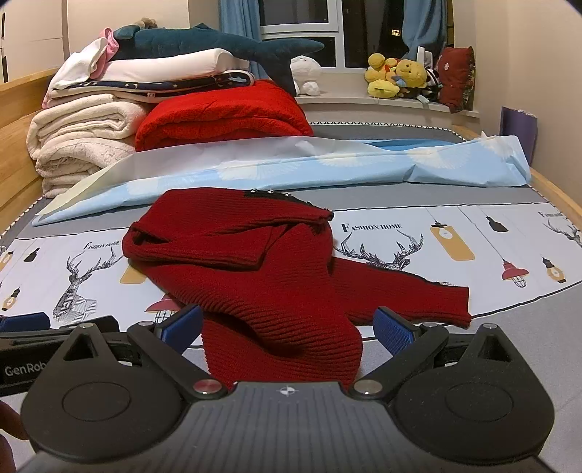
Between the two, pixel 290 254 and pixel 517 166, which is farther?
pixel 517 166

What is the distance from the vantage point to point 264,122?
729 millimetres

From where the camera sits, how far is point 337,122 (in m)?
1.20

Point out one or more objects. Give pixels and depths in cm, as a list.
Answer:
- plush shark [218, 40]: 74.7 cm
- light blue sheet [327, 160]: 76.6 cm
- small dark red knitted sweater [247, 269]: 36.5 cm

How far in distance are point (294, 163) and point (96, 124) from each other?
2.387 ft

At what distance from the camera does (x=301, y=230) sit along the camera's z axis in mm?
408

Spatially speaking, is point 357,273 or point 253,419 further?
point 357,273

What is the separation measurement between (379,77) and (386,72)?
0.194ft

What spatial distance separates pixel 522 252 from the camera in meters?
0.42

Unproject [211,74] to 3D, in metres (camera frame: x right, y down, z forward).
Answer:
(-0.248, -0.542, 0.733)

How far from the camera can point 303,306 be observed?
291mm

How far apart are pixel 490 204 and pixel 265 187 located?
61.0 cm

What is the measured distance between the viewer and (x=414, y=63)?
107.9 cm

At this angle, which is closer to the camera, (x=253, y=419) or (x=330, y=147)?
(x=253, y=419)

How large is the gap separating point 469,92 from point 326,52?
115.7 cm

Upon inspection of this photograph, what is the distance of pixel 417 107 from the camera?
3.748 ft

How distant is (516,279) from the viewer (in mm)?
367

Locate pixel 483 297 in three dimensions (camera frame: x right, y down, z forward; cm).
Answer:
(31.4, 8.7, 35.1)
